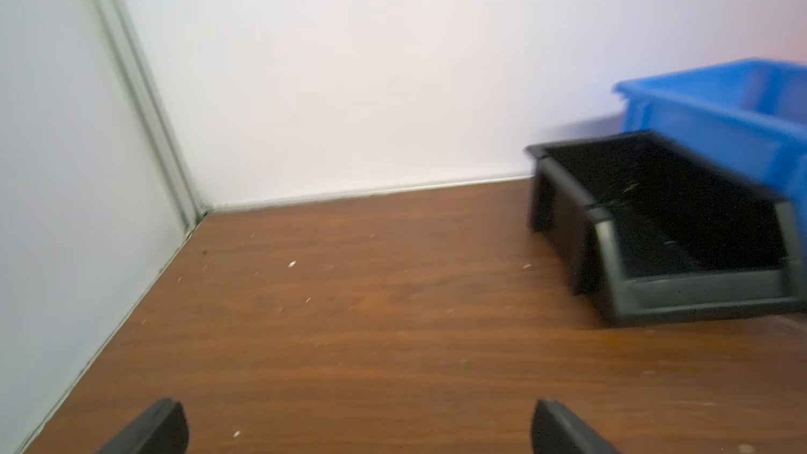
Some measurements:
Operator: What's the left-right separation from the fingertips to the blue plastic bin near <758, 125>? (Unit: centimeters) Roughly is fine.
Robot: right: 29 cm
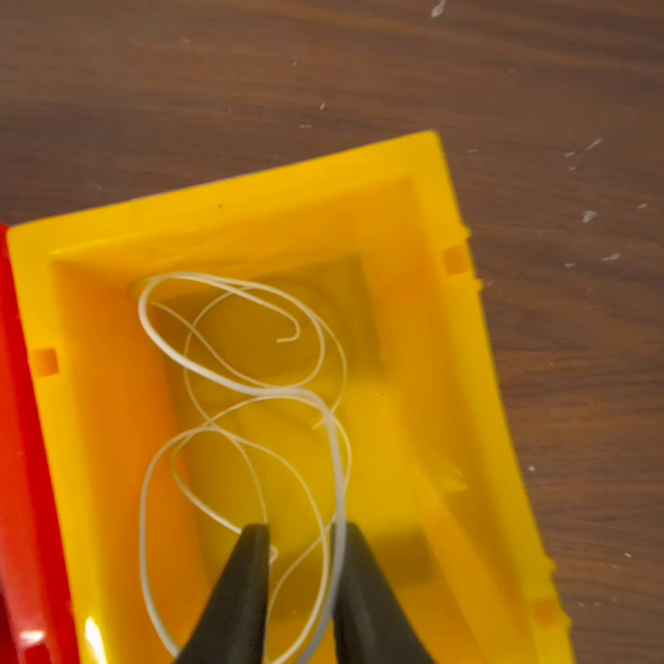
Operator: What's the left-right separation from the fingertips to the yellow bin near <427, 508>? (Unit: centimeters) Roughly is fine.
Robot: right: 6 cm
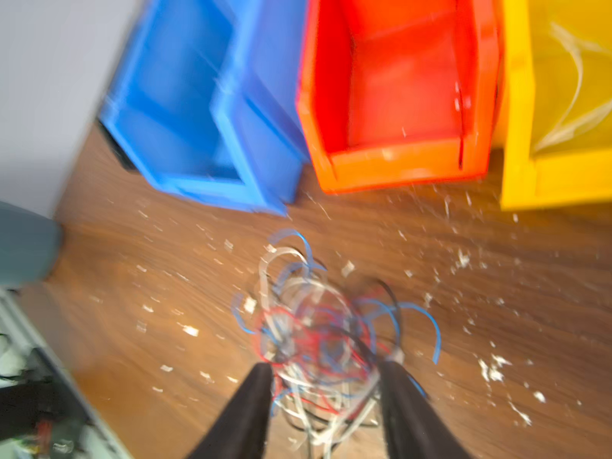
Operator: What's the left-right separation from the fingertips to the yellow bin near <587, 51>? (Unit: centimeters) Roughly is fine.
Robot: right: 20 cm
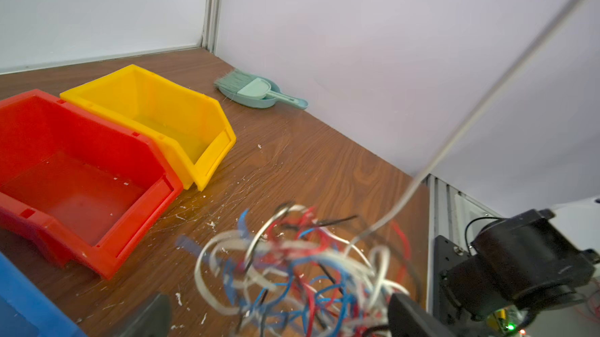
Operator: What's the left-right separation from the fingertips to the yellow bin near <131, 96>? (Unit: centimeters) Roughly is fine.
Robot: left: 23 cm
